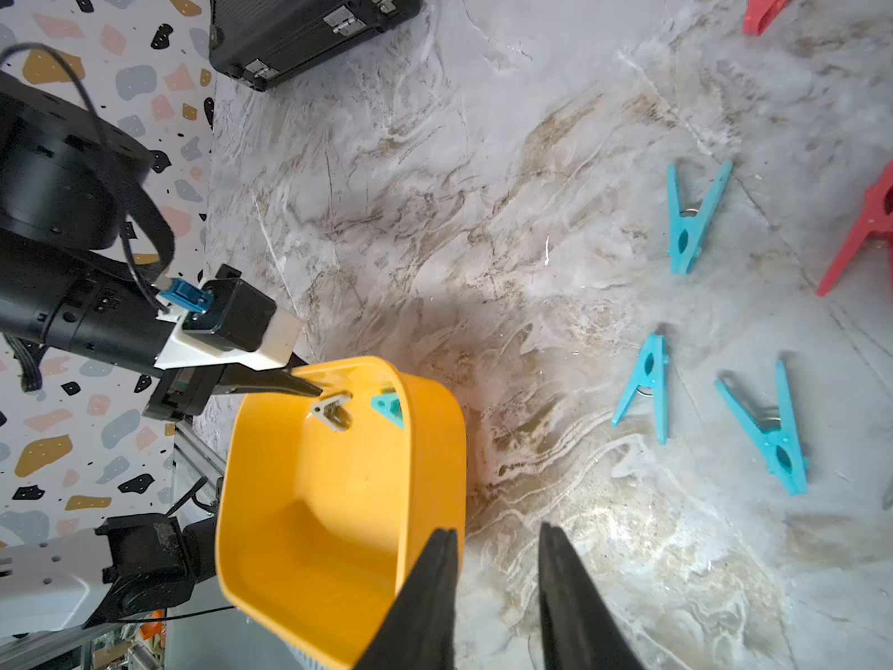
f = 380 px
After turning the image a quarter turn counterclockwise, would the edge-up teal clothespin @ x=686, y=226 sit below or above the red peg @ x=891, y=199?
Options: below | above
below

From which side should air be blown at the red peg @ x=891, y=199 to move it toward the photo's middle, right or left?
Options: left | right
right

